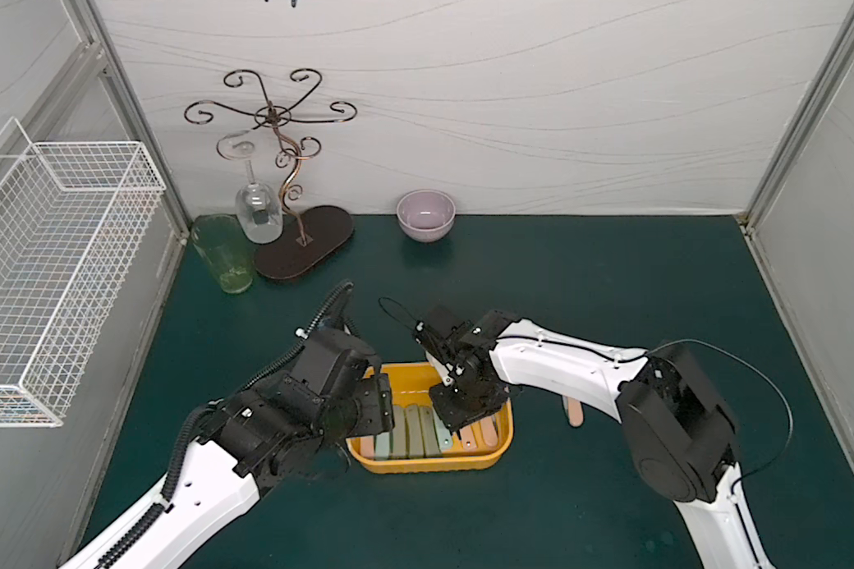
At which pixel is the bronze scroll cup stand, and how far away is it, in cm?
(307, 244), 117.9 cm
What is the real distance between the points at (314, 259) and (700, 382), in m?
0.772
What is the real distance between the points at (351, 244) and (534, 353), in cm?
64.2
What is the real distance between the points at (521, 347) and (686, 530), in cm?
25.8
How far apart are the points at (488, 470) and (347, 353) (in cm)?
41.9
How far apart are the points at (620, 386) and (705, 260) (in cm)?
74.0
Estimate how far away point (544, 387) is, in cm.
66.8
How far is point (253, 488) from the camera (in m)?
0.505
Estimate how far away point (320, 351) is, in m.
0.571
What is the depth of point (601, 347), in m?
0.618
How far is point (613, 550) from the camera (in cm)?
83.4
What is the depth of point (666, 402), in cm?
61.3
